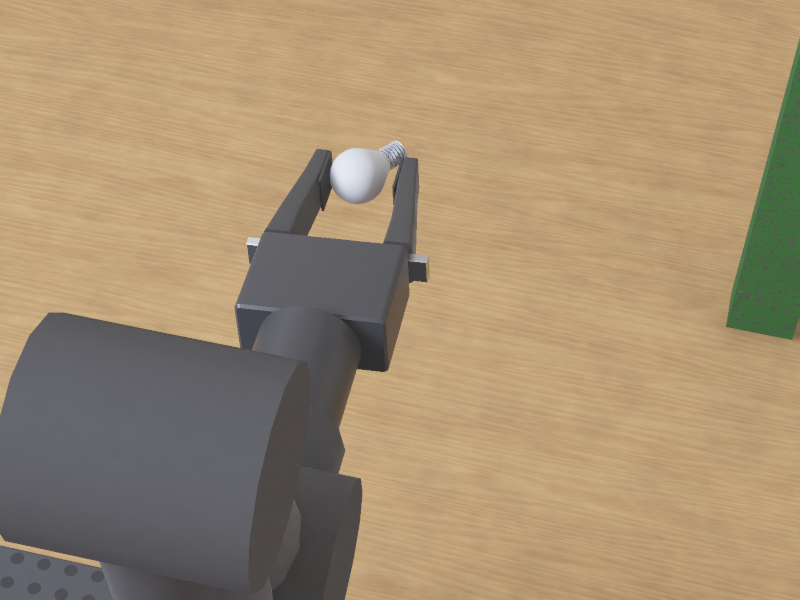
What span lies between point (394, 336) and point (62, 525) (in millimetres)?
344

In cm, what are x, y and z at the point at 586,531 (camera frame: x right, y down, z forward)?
(19.9, 24.7, 197.0)

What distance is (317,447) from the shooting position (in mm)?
874

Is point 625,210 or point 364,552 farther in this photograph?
point 625,210

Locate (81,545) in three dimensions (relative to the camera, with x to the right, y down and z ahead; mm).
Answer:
(-113, 87, 656)

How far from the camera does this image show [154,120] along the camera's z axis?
233.3 cm

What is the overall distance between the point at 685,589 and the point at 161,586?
1.298 meters

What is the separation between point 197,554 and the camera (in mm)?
643

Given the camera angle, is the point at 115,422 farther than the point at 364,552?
No

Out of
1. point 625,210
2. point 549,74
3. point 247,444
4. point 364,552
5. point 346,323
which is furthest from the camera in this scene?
point 549,74

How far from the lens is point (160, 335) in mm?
667

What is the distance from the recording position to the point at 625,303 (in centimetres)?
216.8

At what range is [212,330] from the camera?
212.5 centimetres

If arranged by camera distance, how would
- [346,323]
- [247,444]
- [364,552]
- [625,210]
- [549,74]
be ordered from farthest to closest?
[549,74] > [625,210] > [364,552] > [346,323] > [247,444]

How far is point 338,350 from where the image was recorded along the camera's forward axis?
0.924 metres

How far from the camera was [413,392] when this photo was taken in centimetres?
207.8

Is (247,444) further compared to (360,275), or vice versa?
(360,275)

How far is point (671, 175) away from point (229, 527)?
1.729m

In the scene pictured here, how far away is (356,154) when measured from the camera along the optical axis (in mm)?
1040

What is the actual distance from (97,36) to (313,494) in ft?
5.560

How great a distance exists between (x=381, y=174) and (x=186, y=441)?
43.0 centimetres

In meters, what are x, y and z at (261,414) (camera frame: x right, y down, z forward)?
(-0.048, 0.039, 0.637)

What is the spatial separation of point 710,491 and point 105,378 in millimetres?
1442
